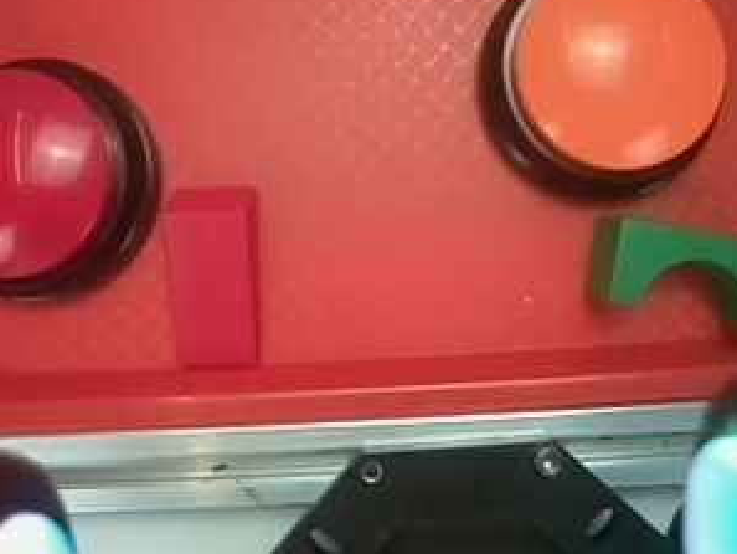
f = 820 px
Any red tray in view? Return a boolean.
True
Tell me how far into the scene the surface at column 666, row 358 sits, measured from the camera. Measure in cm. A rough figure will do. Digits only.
29
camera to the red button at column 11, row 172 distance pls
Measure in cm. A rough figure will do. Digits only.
26
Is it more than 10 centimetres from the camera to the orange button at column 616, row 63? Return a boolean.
True
